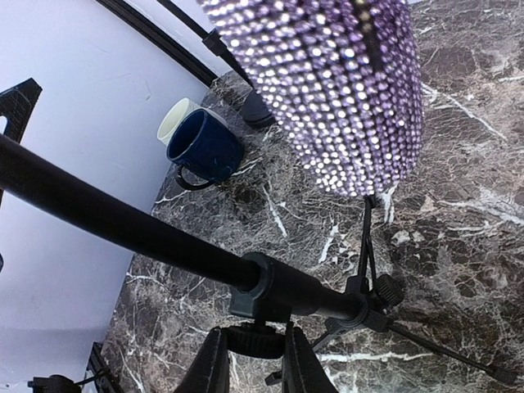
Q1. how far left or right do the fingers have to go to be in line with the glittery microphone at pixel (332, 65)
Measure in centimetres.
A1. 1.4 cm to the right

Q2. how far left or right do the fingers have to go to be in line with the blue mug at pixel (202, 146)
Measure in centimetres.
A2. 7.0 cm to the left

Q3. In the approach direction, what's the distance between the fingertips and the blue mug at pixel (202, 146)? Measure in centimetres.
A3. 29.6 cm

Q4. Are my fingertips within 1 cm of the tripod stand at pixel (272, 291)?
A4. nope

